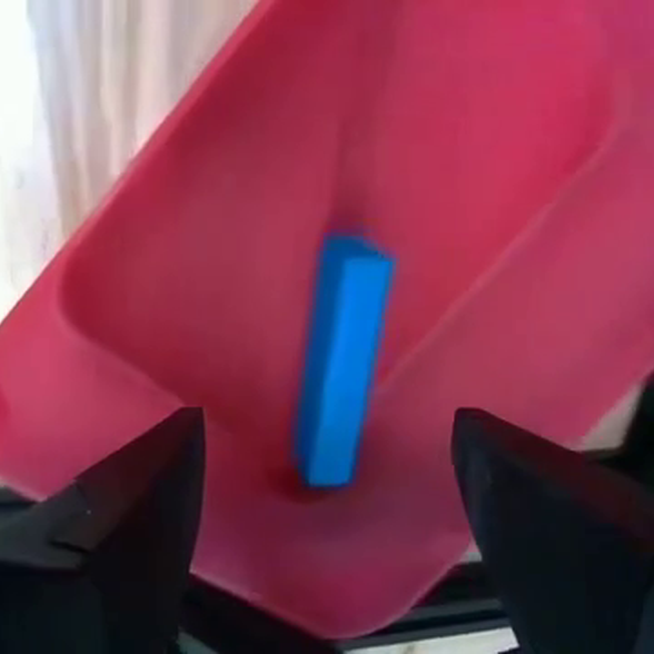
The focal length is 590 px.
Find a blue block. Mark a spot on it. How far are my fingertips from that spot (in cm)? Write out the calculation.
Where the fingertips would meet: at (325, 435), depth ≈ 11.0 cm
Blue block: at (342, 355), depth ≈ 17.0 cm
Forward = object depth - fingertip depth = 17.0 - 11.0 = 6.0 cm
Right of the fingertips ≈ 1.1 cm
Down from the fingertips ≈ -1.3 cm
Total distance = √(forward² + right² + down²) = √(6.0² + 1.1² + (-1.3)²) = 6.2 cm
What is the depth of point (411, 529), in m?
0.171
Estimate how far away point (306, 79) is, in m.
0.162
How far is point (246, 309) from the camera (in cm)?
18.1
